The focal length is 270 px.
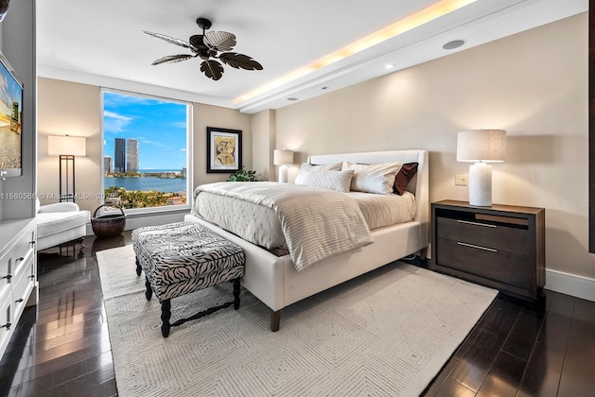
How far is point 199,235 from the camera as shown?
7.69 feet

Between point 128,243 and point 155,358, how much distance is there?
2.83 metres

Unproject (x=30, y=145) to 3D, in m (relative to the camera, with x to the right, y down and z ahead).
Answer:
(-2.14, -0.43, 2.12)

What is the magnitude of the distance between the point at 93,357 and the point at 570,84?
4.10 m

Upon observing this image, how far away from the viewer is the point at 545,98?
2.43 metres

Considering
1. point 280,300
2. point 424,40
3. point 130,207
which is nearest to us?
point 280,300

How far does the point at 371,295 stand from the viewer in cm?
234

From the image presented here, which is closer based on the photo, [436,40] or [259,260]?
[259,260]

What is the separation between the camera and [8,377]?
1388mm

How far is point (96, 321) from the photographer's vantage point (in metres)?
1.94

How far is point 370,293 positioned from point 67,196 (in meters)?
4.60

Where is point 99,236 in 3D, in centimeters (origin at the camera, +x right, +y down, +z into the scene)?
(-304, 59, 408)

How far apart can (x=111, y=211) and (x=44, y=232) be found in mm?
1342

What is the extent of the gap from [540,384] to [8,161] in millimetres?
3381

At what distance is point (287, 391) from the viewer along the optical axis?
1.34 meters

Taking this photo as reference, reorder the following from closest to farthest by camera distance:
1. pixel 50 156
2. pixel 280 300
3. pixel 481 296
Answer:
pixel 280 300 < pixel 481 296 < pixel 50 156

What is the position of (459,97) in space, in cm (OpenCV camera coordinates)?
(181, -113, 299)

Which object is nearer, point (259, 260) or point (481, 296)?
point (259, 260)

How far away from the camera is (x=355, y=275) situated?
2.38m

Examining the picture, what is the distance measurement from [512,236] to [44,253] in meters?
5.17

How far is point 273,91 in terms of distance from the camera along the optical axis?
4698 millimetres

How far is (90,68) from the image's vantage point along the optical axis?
154 inches

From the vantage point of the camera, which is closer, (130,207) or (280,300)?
(280,300)
